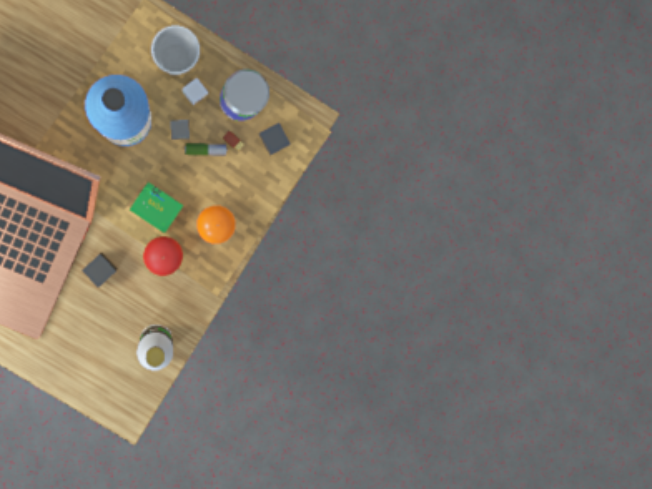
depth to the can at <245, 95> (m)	1.24
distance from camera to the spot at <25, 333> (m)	1.30
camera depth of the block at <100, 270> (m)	1.29
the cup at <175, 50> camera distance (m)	1.32
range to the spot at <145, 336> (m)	1.26
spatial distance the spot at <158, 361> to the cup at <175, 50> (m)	0.52
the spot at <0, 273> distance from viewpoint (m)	1.28
